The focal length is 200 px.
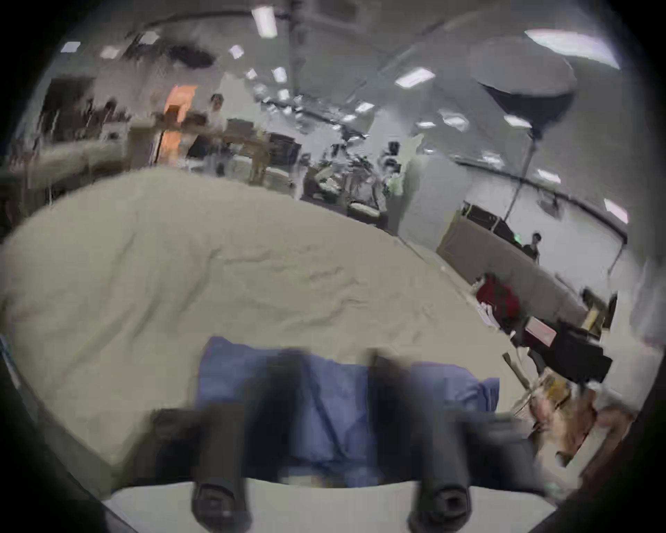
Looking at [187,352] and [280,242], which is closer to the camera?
[187,352]

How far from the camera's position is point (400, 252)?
36.84 inches

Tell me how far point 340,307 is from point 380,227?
9.658ft

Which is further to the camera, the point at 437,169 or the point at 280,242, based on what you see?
the point at 437,169

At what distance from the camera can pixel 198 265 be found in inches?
11.30

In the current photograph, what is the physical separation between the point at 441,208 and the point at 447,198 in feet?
0.746

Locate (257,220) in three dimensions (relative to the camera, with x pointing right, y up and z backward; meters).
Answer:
(-0.223, 0.138, -0.547)

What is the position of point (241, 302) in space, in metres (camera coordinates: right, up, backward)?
(-0.137, -0.053, -0.272)

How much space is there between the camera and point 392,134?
495.9 centimetres

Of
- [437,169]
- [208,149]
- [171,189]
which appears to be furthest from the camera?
[437,169]

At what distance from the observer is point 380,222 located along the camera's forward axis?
308.1 centimetres

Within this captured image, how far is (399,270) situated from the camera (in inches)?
27.41

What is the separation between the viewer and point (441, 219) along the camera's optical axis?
3201 millimetres

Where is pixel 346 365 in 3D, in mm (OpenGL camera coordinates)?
(17, -134, -247)

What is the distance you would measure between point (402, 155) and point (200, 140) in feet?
9.613

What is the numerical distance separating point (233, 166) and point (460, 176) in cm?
370.0

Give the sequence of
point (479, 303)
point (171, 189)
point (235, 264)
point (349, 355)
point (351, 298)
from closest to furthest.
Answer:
1. point (349, 355)
2. point (235, 264)
3. point (351, 298)
4. point (171, 189)
5. point (479, 303)

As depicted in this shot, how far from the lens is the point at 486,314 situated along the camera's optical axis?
2.486 feet

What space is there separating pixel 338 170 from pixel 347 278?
3.672 meters

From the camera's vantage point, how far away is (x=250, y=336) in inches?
9.14

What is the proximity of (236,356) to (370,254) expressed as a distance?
58.0cm

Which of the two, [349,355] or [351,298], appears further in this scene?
[351,298]

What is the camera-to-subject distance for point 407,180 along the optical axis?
3541 mm
